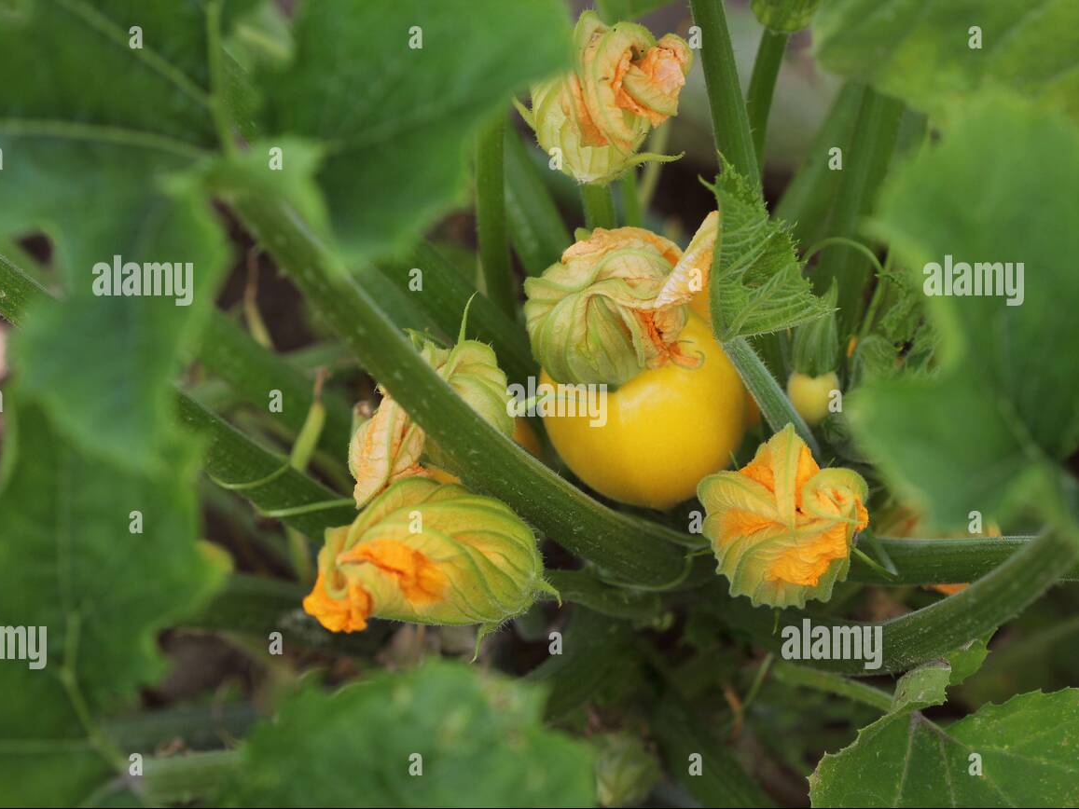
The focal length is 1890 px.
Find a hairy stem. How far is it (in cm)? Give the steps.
Position in the image: (492, 217)
Opposite edges: (491, 123), (497, 307)
Apparent size = sqrt((497 - 491)^2 + (307 - 123)^2) = 184 px
Physical size ≈ 9.3 cm
Depth = focal length * physical size / apparent size = 1890 * 9.3 / 184 = 95.5 cm
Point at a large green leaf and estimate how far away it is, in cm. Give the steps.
Position in the image: (998, 337)
Opposite edges: (955, 527), (1034, 112)
Apparent size = sqrt((1034 - 955)^2 + (527 - 112)^2) = 422 px
Physical size ≈ 13.7 cm
Depth = focal length * physical size / apparent size = 1890 * 13.7 / 422 = 61.4 cm
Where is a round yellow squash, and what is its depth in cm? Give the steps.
Position in the image: (660, 427)
Opposite edges: (580, 478), (738, 378)
Apparent size = sqrt((738 - 580)^2 + (478 - 378)^2) = 187 px
Physical size ≈ 8.6 cm
Depth = focal length * physical size / apparent size = 1890 * 8.6 / 187 = 86.9 cm
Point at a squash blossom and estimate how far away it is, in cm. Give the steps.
Position in the image: (427, 561)
Opposite edges: (318, 573), (536, 547)
Apparent size = sqrt((536 - 318)^2 + (573 - 547)^2) = 220 px
Physical size ≈ 8.9 cm
Depth = focal length * physical size / apparent size = 1890 * 8.9 / 220 = 76.5 cm
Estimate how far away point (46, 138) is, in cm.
65.1
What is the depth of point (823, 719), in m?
1.131
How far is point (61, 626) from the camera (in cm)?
68.2
